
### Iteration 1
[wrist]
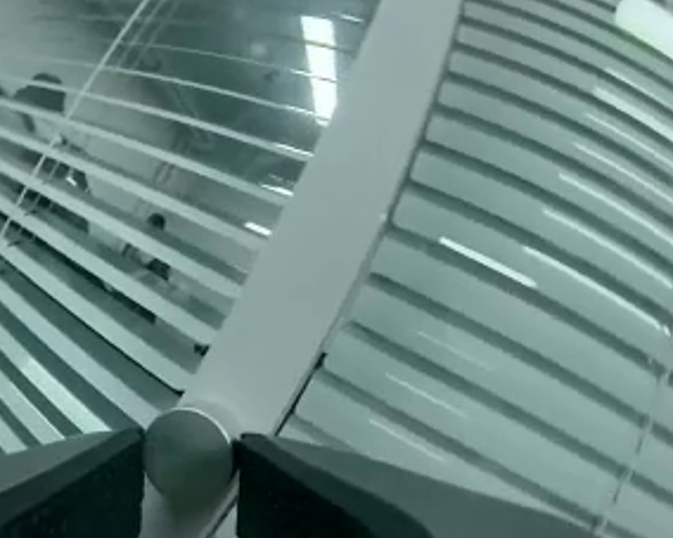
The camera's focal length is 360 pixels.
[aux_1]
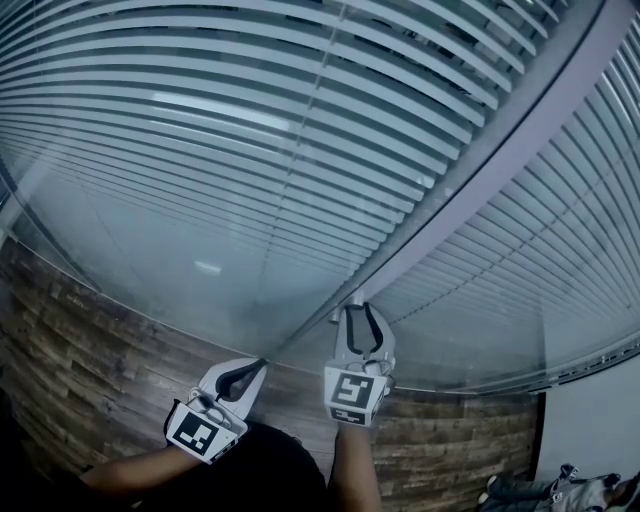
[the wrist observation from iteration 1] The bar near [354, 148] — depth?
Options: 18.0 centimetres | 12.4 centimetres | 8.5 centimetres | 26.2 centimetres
12.4 centimetres

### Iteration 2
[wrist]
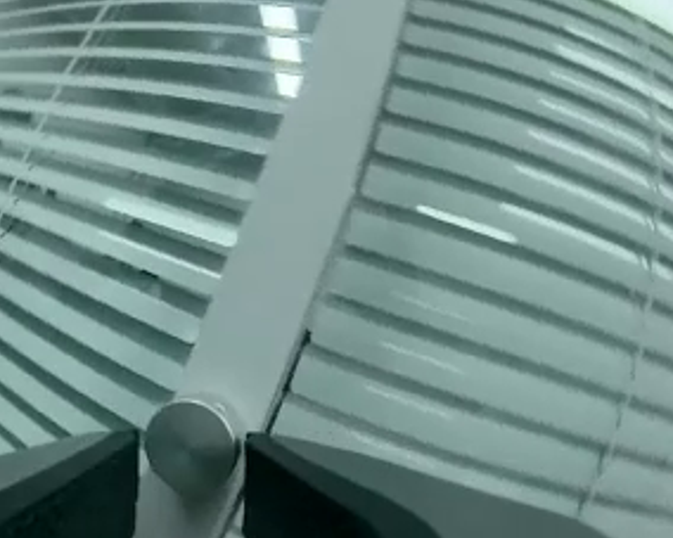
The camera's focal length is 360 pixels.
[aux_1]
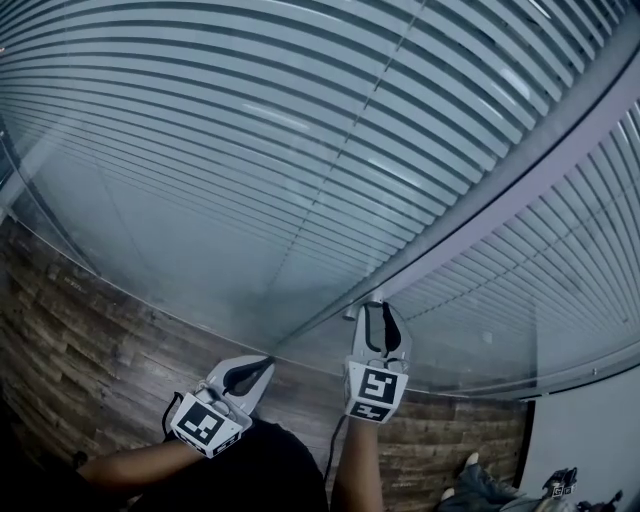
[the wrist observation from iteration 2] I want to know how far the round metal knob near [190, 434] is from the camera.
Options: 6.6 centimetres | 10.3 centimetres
10.3 centimetres
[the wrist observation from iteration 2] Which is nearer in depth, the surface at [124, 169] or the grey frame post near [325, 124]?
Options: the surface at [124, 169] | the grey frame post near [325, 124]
the grey frame post near [325, 124]
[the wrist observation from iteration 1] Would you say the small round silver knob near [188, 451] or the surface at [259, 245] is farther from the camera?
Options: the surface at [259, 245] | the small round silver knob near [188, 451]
the surface at [259, 245]
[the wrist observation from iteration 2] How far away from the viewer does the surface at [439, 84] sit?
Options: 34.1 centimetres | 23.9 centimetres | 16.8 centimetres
16.8 centimetres
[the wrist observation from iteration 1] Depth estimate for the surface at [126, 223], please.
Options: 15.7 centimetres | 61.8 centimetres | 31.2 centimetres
15.7 centimetres
